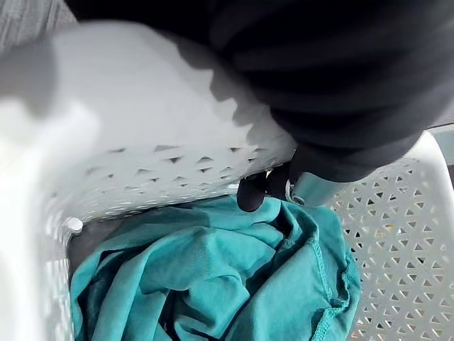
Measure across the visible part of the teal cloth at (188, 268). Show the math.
Actual span ≈ 22.6 cm
Endpoints: (76, 268), (357, 268)
Span in the image = 357 - 76 = 281 px
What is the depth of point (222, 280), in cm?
13.8
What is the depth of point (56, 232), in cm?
8.3
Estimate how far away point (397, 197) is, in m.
0.19
